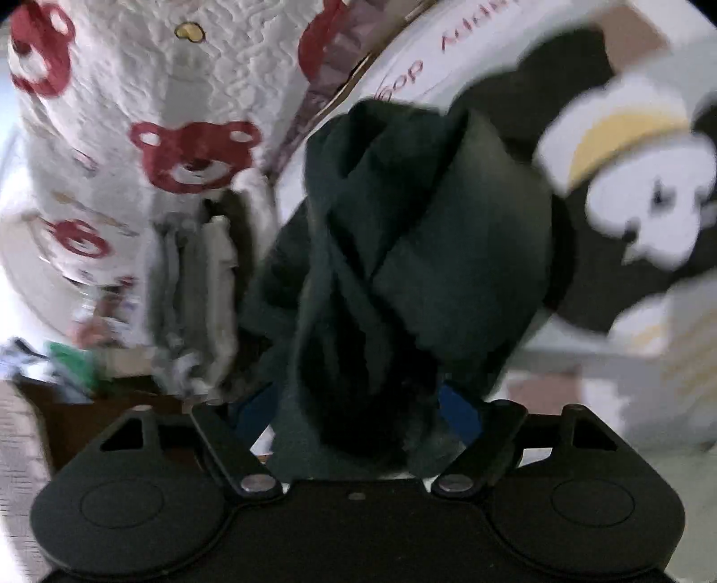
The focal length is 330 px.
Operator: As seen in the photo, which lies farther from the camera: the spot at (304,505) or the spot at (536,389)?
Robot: the spot at (536,389)
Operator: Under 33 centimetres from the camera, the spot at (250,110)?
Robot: no
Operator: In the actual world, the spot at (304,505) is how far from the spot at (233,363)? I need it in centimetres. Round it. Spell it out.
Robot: forty-seven centimetres
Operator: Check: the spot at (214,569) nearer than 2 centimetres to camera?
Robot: no
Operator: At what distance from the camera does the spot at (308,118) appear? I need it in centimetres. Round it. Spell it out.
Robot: forty-nine centimetres
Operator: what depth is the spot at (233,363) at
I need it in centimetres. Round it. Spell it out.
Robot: forty-eight centimetres
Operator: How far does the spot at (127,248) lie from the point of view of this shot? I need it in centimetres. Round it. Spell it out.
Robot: seventy-seven centimetres
